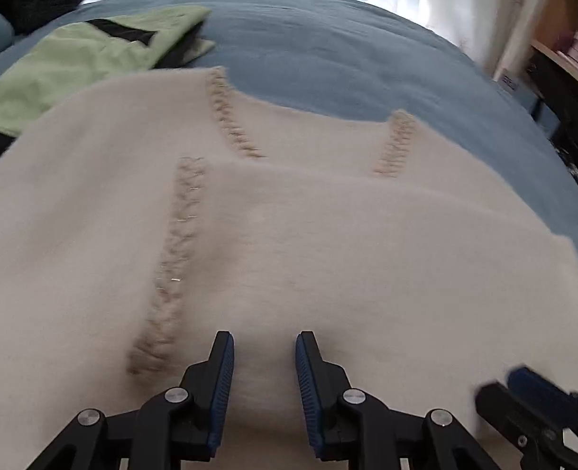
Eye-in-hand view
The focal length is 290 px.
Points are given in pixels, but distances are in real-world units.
Input: how far is it the spot at pixel [23, 270] to the spot at pixel [461, 131]
A rough figure will do.
Output: The distance is about 46 centimeters.
Input: Tell me how far into the scene the spot at pixel [265, 202] sits, measured from the camera. A rough figure will do.
Output: The depth is 17 centimeters.
Input: What distance is the spot at pixel [271, 145] from the camera at? A rough figure will do.
Output: Approximately 21 centimeters.
